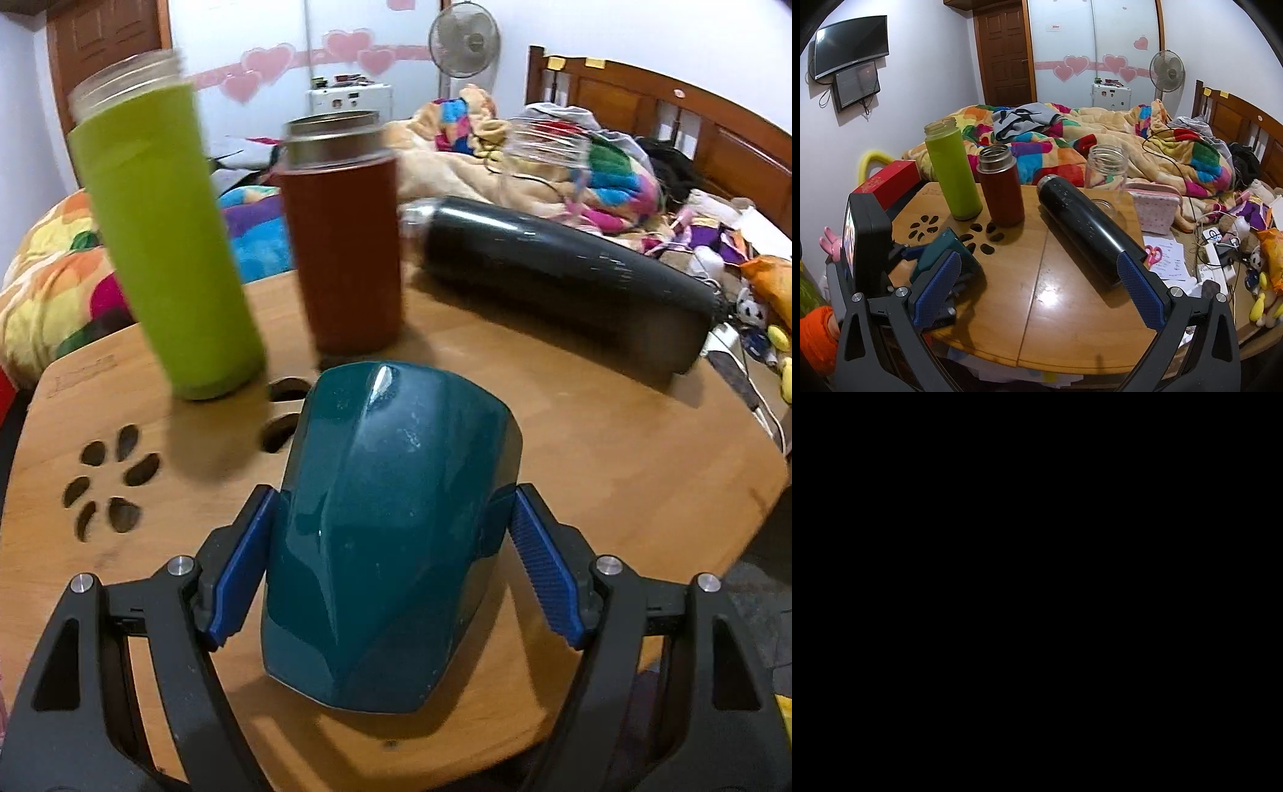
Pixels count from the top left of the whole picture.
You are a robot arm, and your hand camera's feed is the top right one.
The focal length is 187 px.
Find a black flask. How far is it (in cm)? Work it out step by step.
Location: (1087, 228)
Opposite edges: (1070, 241), (1102, 211)
Size in the image = √((1102 - 1070)² + (241 - 211)²) = 44 px
Actual size ≈ 5.7 cm
Depth = focal length × actual size / size in the image = 187 × 5.7 / 44 = 24.2 cm
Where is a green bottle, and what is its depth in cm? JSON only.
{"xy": [952, 178], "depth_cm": 27.2}
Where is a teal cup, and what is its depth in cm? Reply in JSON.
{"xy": [936, 250], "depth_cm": 18.1}
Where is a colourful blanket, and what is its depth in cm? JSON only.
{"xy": [1057, 144], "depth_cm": 61.4}
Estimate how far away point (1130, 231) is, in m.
0.279
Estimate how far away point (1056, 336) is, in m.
0.169
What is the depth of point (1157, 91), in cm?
138.0
